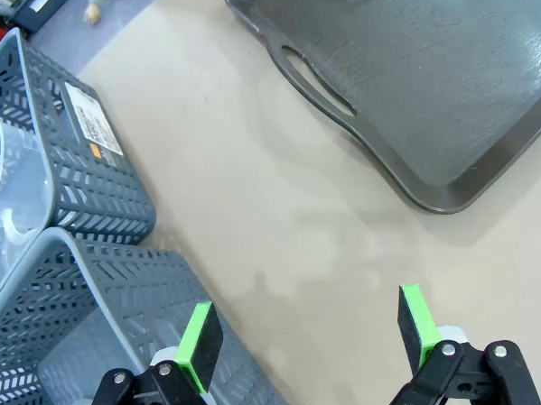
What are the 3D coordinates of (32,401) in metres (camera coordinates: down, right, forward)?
(0.240, -0.292, 0.267)

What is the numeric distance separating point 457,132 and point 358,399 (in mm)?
223

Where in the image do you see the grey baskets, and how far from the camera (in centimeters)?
(86, 179), 19.9 centimeters

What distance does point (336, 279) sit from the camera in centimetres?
23.7

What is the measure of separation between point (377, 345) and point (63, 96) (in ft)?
1.08

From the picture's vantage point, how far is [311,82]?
255 millimetres

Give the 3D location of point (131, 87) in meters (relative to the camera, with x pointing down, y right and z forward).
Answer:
(-0.121, -0.146, 0.309)

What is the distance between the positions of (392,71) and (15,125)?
1.315 feet

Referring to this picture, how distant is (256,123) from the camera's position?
0.27 metres

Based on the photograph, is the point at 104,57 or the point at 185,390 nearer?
the point at 185,390

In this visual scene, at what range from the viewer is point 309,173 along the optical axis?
0.826 ft

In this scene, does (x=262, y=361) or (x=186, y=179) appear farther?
(x=186, y=179)

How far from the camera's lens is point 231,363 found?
0.21 m

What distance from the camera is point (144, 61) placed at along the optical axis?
30.9 centimetres

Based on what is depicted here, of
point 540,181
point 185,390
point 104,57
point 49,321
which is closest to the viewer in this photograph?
point 185,390

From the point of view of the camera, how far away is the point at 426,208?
198 millimetres

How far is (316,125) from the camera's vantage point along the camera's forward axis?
0.25m

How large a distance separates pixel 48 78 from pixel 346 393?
1.183ft
